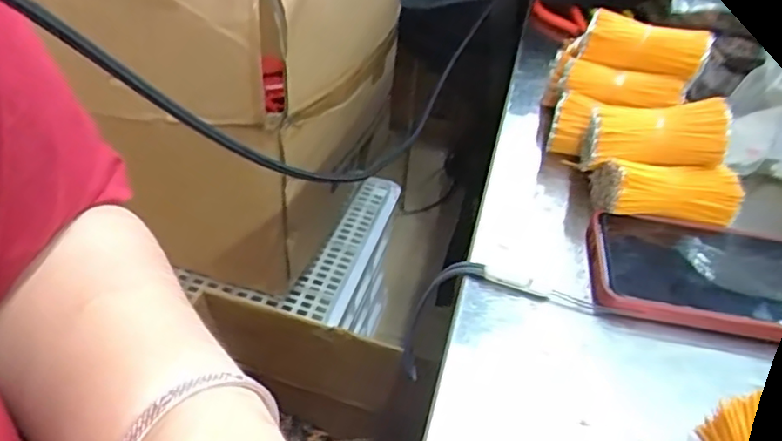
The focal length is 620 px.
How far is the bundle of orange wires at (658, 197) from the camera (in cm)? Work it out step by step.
Opposite edges: (589, 181), (743, 198)
True size ~ 9.9 cm
Size in the image = sqrt((743 - 589)**2 + (198 - 181)**2) = 155 px
Distance = focal length * true size / size in the image = 620 * 9.9 / 155 = 39.6 cm
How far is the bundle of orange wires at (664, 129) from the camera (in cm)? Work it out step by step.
Opposite edges: (584, 138), (730, 133)
True size ~ 9.3 cm
Size in the image = sqrt((730 - 584)**2 + (138 - 133)**2) = 146 px
Distance = focal length * true size / size in the image = 620 * 9.3 / 146 = 39.5 cm
